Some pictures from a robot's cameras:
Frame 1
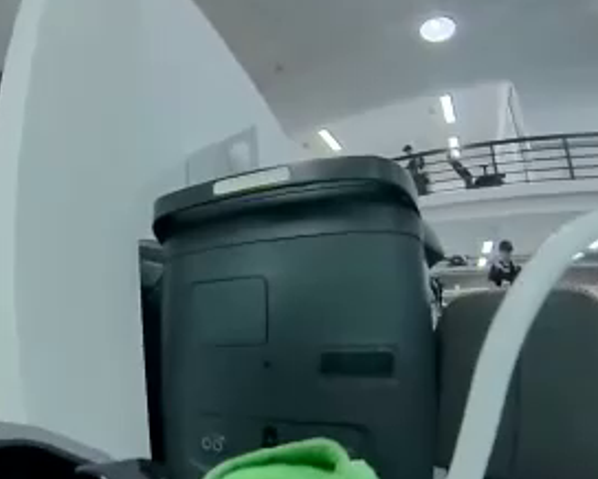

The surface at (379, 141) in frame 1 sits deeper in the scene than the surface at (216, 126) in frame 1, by 3564 mm.
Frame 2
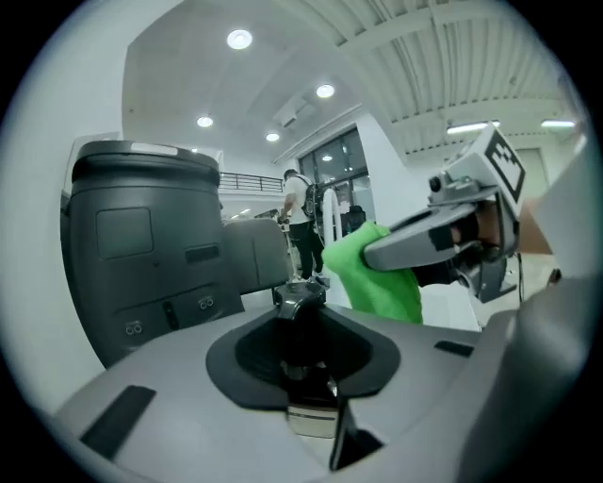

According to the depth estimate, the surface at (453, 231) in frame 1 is 5183 mm from the camera.
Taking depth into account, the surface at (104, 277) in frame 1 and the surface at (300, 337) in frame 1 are 349 mm apart.
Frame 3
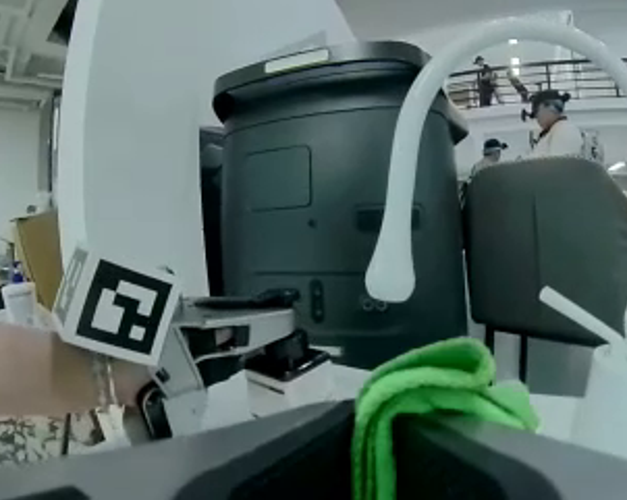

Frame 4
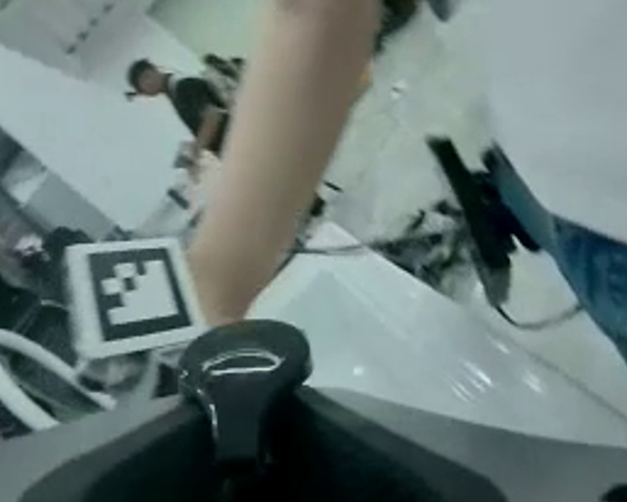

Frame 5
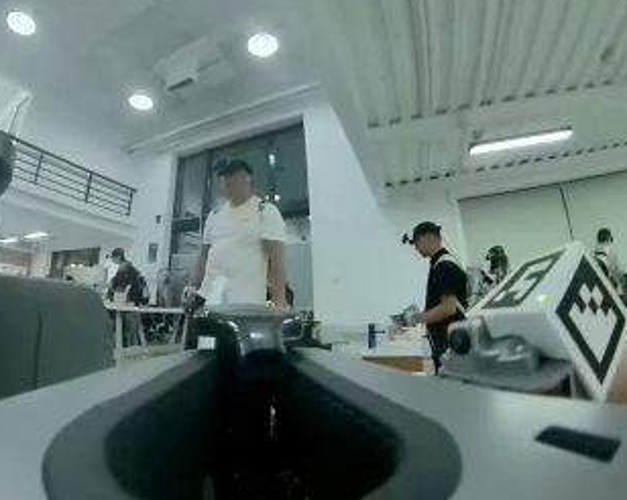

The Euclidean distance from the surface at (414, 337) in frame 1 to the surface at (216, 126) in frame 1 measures 2231 mm.
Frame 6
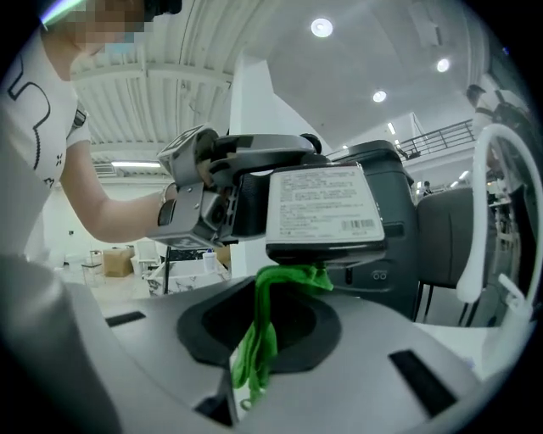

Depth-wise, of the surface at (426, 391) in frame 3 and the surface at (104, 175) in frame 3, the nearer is the surface at (426, 391) in frame 3.
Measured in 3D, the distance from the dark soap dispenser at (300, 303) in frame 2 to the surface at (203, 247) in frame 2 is 434 mm.
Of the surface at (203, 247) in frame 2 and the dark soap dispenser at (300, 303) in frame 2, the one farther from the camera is the surface at (203, 247) in frame 2.
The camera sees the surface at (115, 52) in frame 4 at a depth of 3799 mm.
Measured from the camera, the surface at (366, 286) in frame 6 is 367 mm away.
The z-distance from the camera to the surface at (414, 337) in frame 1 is 524 mm.
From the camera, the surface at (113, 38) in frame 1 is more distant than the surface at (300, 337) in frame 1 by 93 mm.
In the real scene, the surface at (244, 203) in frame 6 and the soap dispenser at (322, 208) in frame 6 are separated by 88 mm, point to point.
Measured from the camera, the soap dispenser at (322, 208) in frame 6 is 84 mm away.
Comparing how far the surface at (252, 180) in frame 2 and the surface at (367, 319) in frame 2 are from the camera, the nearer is the surface at (367, 319) in frame 2.
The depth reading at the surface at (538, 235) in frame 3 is 549 mm.
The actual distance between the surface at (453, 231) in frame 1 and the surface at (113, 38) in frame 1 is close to 5325 mm.
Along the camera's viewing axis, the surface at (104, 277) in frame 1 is 502 mm out.
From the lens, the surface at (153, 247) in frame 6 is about 2235 mm away.
